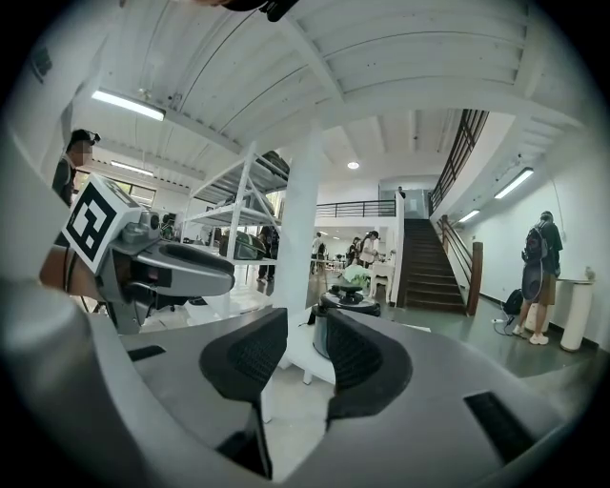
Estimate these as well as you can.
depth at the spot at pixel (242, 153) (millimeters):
2252
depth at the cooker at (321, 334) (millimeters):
480
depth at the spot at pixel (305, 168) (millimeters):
1326
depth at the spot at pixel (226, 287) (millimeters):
137
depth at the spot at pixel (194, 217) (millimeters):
1681
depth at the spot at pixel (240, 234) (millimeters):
1163
